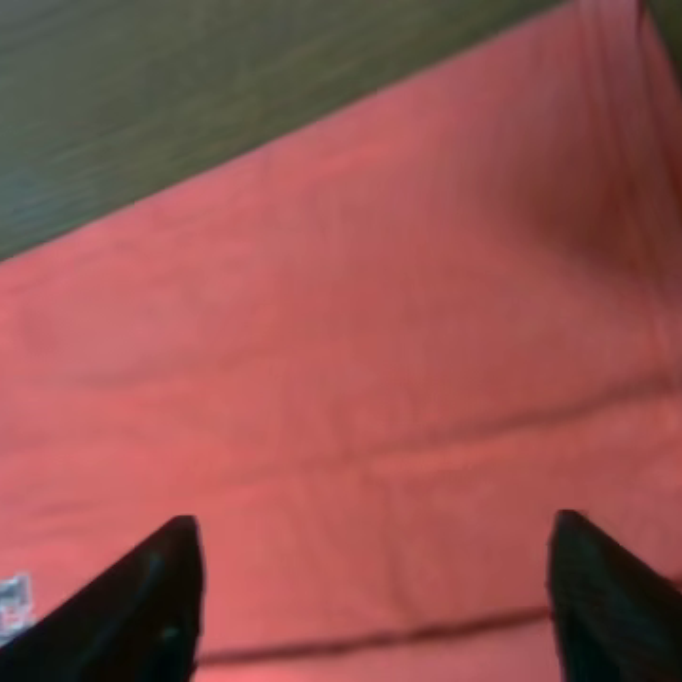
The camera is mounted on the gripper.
For alignment with the cloth at (408, 340), would you move the gripper left or right?
right

What's the forward offset of the cloth at (408, 340) from the fingertips along the tool axis? (in m)
around 0.145 m

